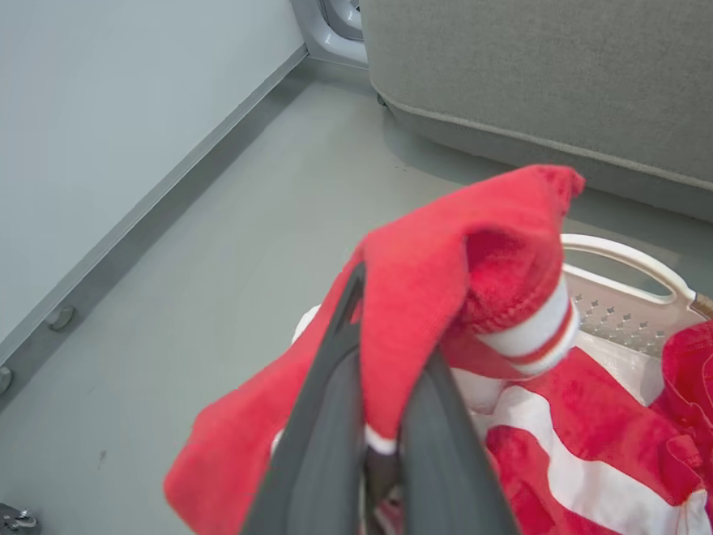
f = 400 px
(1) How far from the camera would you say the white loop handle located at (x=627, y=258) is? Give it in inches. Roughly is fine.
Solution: Roughly 10 in.
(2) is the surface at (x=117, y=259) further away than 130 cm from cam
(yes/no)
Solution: No.
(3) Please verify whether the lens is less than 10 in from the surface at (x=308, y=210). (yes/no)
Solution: No.
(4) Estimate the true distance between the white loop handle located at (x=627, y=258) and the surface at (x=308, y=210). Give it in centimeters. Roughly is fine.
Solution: It's about 37 cm.
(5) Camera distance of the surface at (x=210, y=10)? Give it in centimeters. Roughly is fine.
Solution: I'd estimate 46 cm.
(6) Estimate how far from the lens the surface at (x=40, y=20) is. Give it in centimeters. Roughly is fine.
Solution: It's 34 cm away.
